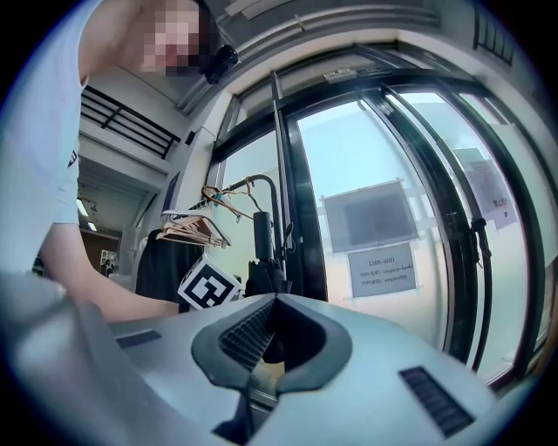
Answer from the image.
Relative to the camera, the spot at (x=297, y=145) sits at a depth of 858 millimetres.
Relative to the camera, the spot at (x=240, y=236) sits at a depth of 922 millimetres.
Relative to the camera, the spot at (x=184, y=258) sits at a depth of 691 millimetres.
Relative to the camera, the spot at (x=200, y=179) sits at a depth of 1222 millimetres.
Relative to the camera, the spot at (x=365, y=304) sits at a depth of 472 millimetres.
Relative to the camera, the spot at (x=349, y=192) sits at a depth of 625 millimetres.
